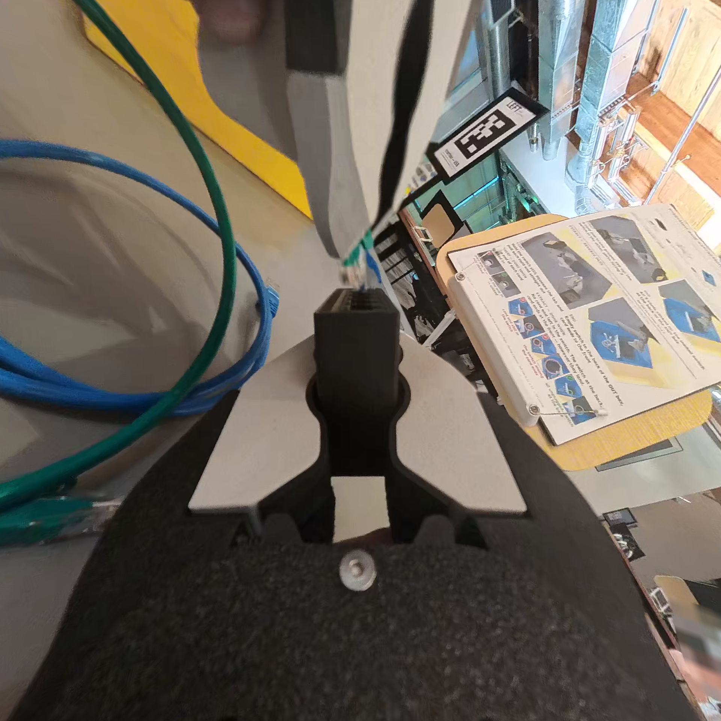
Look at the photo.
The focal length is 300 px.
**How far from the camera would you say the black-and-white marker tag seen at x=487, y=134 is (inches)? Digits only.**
37.1

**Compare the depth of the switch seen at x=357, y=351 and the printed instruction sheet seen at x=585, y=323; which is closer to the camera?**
switch

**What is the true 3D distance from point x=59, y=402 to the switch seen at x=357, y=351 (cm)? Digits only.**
10.2

